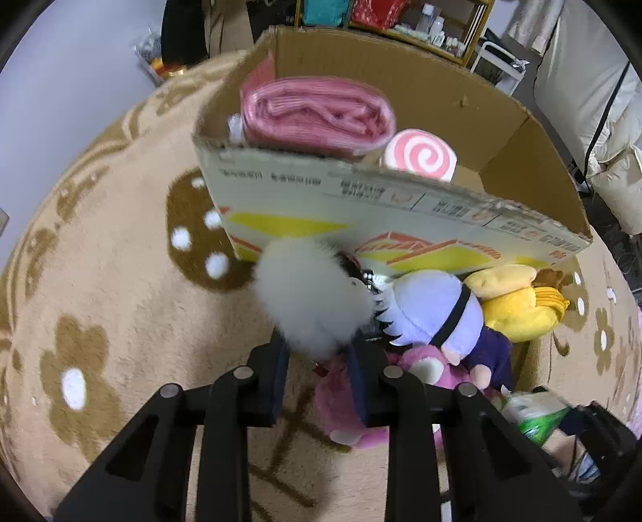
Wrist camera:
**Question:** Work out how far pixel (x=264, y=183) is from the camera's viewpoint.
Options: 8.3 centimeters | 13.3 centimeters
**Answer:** 8.3 centimeters

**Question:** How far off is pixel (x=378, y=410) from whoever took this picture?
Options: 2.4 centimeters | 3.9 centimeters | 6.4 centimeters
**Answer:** 6.4 centimeters

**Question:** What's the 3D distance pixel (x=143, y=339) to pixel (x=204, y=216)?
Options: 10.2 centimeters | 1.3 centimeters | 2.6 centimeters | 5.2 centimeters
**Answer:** 10.2 centimeters

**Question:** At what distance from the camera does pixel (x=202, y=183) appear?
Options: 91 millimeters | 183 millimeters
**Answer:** 183 millimeters

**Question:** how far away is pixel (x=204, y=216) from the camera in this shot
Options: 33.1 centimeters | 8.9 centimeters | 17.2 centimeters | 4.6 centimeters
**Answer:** 17.2 centimeters

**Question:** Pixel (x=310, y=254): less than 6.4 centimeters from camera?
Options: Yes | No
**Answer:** No

